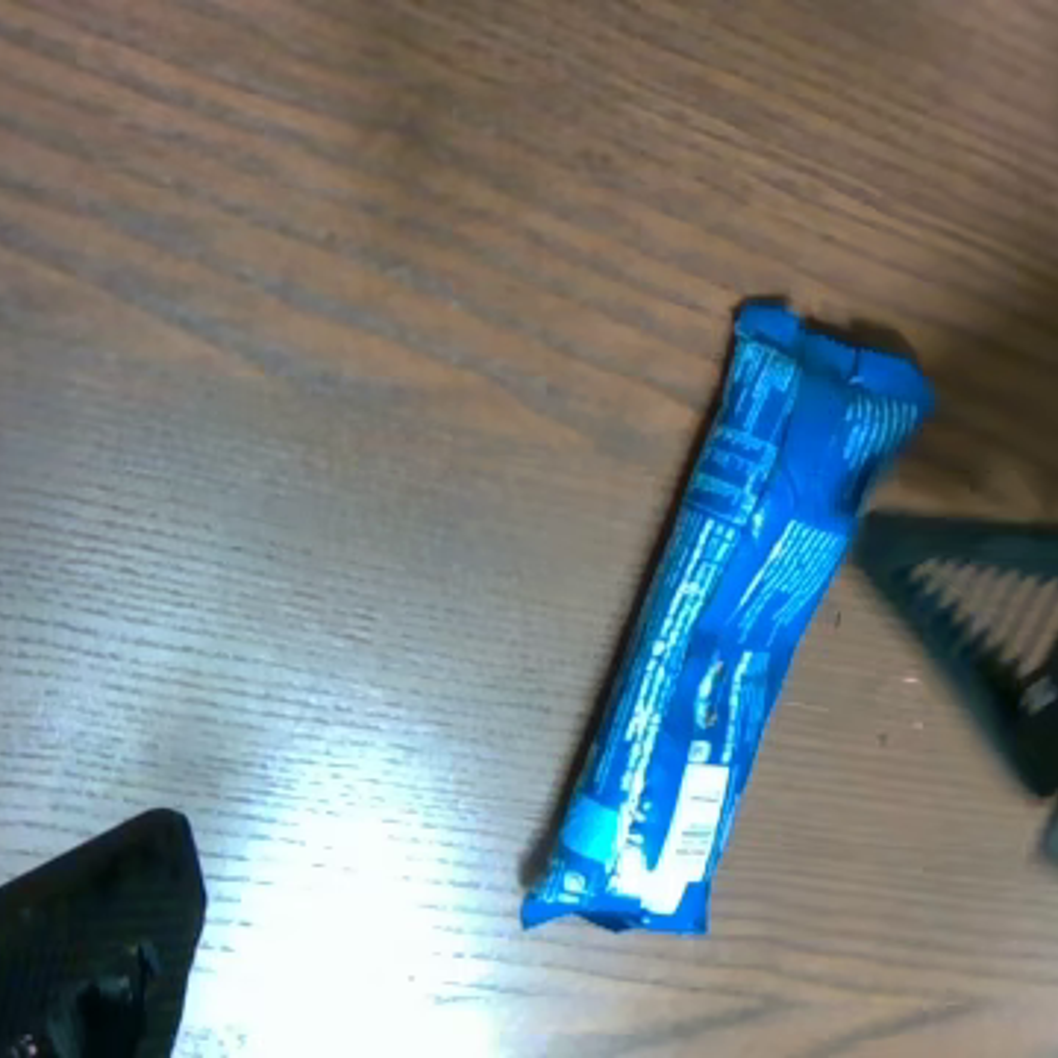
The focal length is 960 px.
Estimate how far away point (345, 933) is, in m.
0.293
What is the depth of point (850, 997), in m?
0.353
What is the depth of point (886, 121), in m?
0.281
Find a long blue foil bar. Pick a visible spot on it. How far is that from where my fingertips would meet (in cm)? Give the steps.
Where the fingertips would meet: pixel (638, 869), depth ≈ 9.5 cm
Long blue foil bar: pixel (827, 401), depth ≈ 27.4 cm
Forward = object depth − fingertip depth = 27.4 − 9.5 = 17.9 cm
Right of the fingertips ≈ 5.2 cm
Down from the fingertips ≈ -7.1 cm
Straight-line distance = √(forward² + right² + down²) = √(17.9² + 5.2² + (-7.1)²) = 19.9 cm
